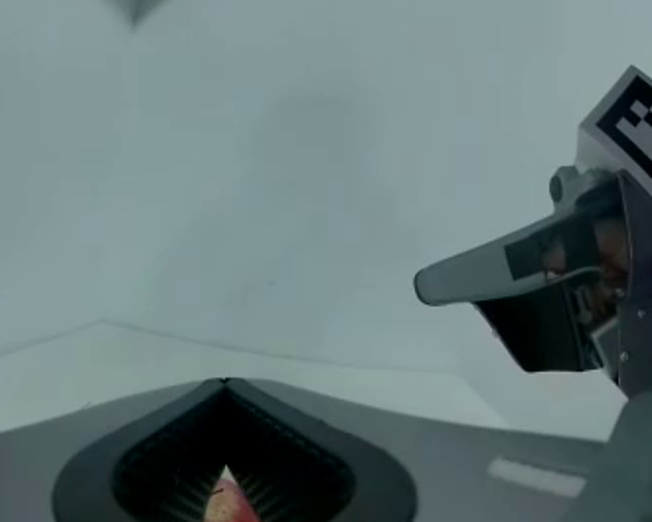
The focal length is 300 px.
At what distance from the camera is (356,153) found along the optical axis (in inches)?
23.35

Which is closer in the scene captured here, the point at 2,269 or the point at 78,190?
the point at 2,269

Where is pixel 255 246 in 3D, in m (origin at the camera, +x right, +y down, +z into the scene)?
(-0.142, -0.030, 0.603)

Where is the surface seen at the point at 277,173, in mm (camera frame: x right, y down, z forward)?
(-95, -183, 598)

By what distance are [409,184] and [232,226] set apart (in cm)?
37.0

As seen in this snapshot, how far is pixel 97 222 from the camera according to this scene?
0.549 meters

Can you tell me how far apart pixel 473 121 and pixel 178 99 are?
0.658 m

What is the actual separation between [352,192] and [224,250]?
0.290 meters

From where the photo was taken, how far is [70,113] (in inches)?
16.11

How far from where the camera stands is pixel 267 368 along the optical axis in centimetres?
54.9

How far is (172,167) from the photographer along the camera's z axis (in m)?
0.596

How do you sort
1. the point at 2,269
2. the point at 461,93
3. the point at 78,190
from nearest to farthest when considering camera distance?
the point at 2,269 → the point at 78,190 → the point at 461,93

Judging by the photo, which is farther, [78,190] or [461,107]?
[461,107]

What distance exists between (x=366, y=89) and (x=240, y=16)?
37.5cm

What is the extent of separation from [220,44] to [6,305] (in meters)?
0.741

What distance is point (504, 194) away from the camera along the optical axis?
59.4cm

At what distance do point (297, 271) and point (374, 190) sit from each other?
221 mm

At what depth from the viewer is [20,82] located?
27.5 centimetres

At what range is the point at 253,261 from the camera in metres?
0.605

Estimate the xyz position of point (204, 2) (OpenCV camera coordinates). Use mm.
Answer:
(-273, -692, 583)

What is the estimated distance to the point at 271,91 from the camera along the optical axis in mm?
591

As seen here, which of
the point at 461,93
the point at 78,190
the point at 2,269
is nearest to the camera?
the point at 2,269

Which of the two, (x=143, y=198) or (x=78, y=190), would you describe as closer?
(x=78, y=190)
